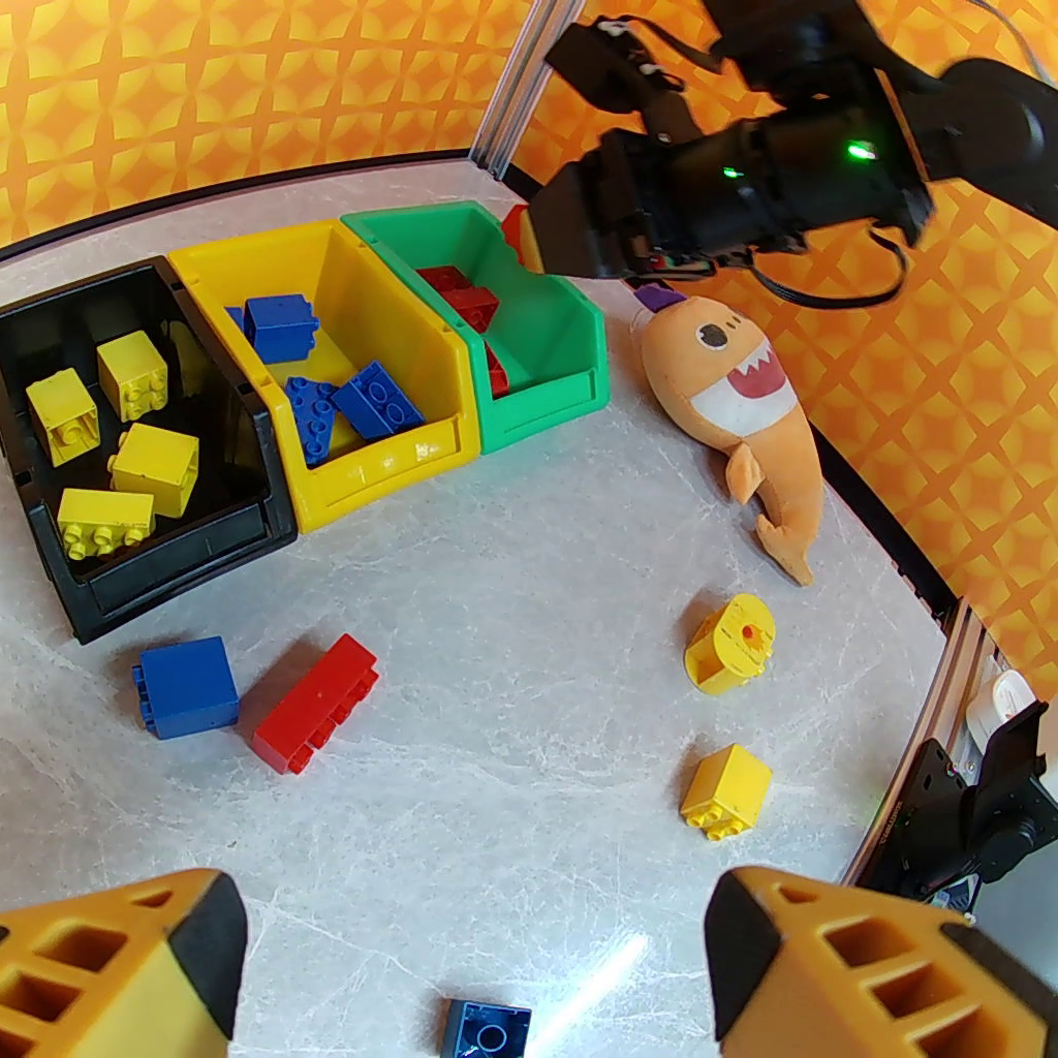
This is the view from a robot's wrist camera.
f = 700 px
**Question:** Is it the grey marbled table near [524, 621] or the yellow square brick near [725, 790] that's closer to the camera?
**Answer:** yellow square brick

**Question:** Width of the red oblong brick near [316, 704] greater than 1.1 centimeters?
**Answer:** yes

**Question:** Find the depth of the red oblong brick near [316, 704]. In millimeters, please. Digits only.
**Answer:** 288

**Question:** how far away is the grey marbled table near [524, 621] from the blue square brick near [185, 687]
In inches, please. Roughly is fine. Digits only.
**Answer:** 7

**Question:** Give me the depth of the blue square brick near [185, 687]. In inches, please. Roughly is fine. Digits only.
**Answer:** 11

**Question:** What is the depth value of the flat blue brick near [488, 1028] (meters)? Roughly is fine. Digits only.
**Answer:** 0.24

